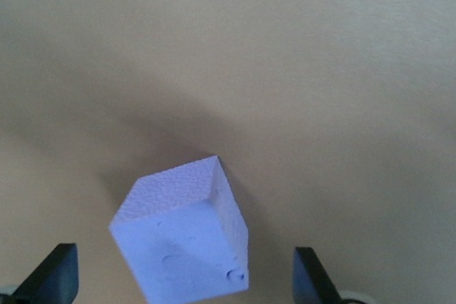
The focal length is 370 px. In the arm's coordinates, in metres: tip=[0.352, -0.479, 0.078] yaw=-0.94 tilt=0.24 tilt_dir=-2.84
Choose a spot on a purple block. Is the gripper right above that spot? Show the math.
Purple block: pixel (183, 240)
Spot straight below the gripper: (193, 229)
Error right in the image ≈ -0.006 m
Error up in the image ≈ -0.007 m
Image right, in the arm's axes = (cos(yaw), sin(yaw)) = (cos(-0.94), sin(-0.94)) = (0.590, -0.808)
Image up, in the arm's axes = (-sin(yaw), cos(yaw)) = (0.808, 0.590)
Move = error right × image right + error up × image up = -0.006 × (0.590, -0.808) + (-0.007) × (0.808, 0.590) = (-0.009, 0.001) m
Goal = tip + move = (0.352, -0.479) + (-0.009, 0.001) = (0.343, -0.478) m
Length of the move = √((-0.009)² + 0.001²) = 0.009 m
Lined up (within 0.02 m)? 0.009 < 0.02, so yes
